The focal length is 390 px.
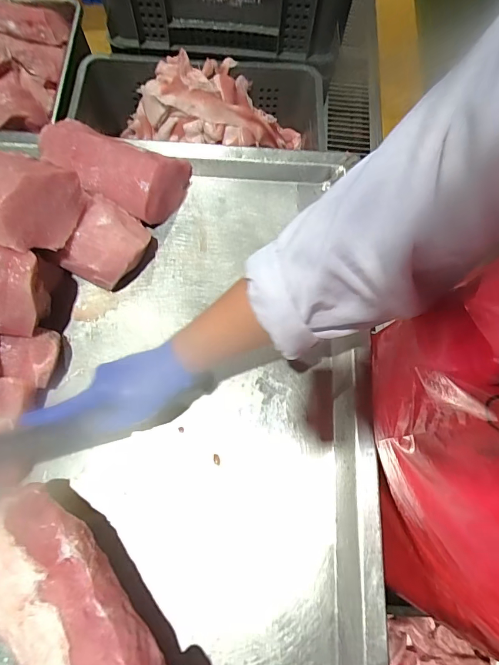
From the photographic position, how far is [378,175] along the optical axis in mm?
293

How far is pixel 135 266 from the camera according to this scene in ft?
1.809

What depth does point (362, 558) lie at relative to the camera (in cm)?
45.4

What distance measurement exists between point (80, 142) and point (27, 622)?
57.3 cm

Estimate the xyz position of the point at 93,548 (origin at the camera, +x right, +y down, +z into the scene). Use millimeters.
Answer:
(-165, 230, 411)

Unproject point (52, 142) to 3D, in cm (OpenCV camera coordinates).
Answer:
(-28.8, -27.7, 56.4)

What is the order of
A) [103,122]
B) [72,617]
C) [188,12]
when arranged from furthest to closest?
[103,122]
[188,12]
[72,617]

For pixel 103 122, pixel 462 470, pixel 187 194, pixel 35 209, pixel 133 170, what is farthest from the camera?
pixel 103 122

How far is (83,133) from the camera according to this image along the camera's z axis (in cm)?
55.2

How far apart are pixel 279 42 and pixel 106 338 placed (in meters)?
0.734

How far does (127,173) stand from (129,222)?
67 mm

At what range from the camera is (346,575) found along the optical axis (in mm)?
457

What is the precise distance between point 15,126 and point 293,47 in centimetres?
60.7

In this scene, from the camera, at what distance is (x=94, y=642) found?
0.363 m

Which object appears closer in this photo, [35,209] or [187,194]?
[35,209]

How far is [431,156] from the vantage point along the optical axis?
0.261 meters

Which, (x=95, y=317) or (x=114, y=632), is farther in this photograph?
(x=95, y=317)

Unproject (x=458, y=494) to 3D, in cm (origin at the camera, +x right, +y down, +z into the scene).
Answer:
(14.4, 11.2, 26.7)

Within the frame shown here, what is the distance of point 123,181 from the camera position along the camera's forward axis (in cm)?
54.4

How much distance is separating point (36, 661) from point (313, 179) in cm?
68.1

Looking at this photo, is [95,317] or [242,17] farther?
[242,17]

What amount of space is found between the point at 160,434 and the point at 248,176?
0.413 metres

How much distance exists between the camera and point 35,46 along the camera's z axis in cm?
92.8
